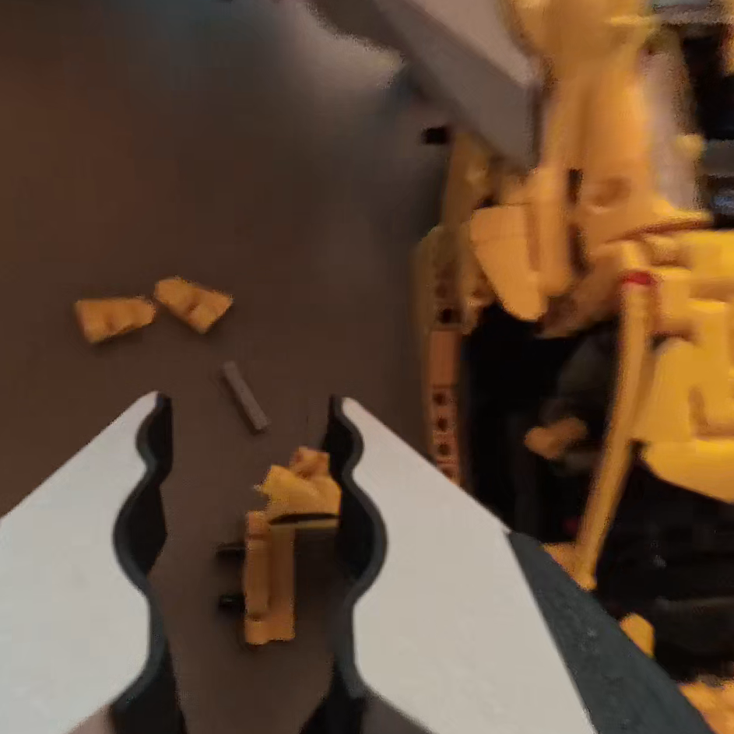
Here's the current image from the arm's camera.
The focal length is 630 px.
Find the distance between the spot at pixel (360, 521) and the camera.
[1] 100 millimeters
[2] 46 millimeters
[1]
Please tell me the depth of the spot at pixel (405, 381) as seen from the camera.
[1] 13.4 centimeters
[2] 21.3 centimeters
[2]
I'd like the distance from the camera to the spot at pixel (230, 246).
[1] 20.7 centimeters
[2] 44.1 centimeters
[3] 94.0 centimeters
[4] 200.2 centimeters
[1]
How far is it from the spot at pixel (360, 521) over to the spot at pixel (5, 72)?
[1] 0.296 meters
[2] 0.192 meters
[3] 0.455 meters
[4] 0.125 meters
[2]
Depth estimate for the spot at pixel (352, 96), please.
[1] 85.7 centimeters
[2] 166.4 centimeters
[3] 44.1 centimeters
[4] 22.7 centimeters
[4]
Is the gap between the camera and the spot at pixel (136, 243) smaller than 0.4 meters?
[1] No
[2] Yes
[2]
